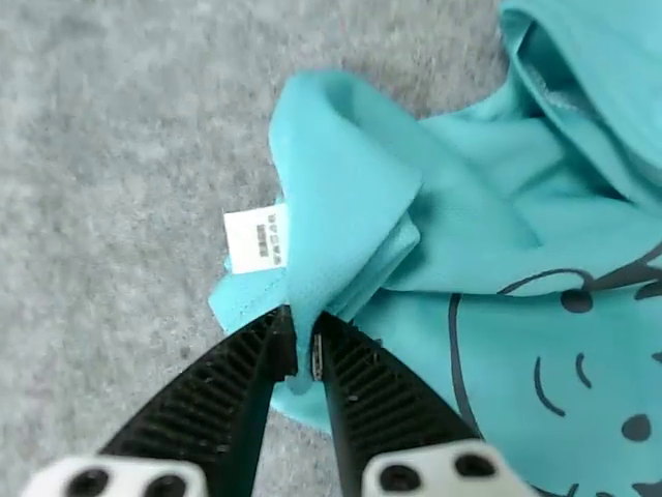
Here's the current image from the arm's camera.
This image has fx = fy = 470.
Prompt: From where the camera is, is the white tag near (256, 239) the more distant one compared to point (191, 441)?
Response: yes

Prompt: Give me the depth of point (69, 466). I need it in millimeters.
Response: 73 millimeters

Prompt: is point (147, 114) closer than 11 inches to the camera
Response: yes

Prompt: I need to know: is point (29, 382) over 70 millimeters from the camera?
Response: yes

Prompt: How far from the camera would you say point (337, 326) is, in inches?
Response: 4.9 inches

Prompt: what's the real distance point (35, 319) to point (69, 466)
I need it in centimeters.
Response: 9.3 centimeters

